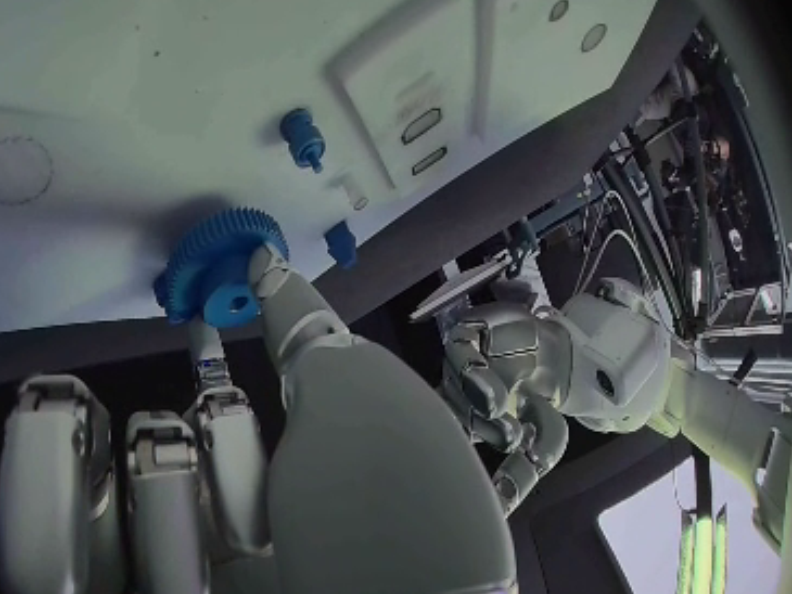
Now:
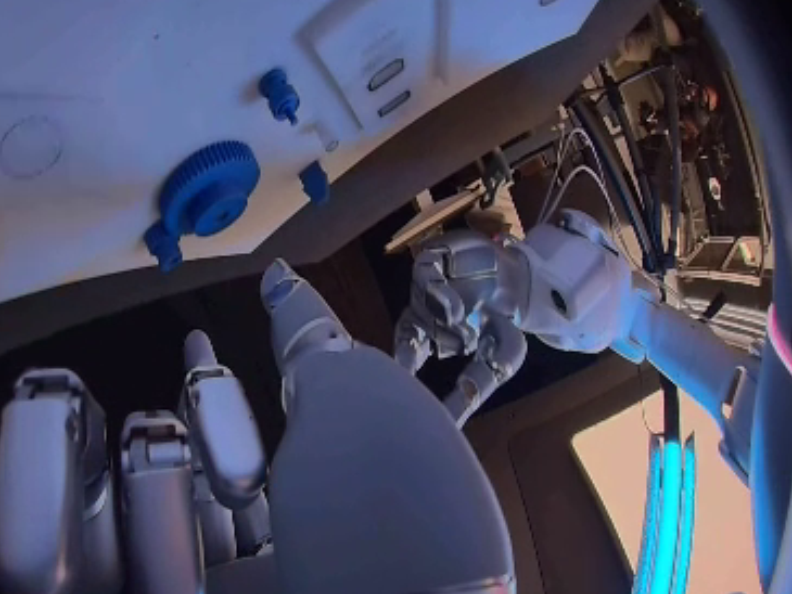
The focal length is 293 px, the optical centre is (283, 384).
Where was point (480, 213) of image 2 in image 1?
[507, 283]
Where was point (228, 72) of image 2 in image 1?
[242, 104]
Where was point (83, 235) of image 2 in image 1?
[81, 275]
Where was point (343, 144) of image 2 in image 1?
[373, 203]
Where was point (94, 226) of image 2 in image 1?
[93, 267]
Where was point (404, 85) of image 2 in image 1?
[440, 140]
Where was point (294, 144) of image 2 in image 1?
[318, 199]
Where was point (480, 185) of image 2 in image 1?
[507, 255]
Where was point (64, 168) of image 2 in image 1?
[53, 197]
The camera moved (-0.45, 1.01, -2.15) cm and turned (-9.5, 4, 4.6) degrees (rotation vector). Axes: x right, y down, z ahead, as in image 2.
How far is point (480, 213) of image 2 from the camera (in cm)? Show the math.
In image 1: (507, 283)
Lens distortion: too large to triangulate
Depth: about 135.6 cm
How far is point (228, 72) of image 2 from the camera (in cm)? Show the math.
In image 1: (242, 104)
Lens distortion: too large to triangulate
Depth: about 9.0 cm
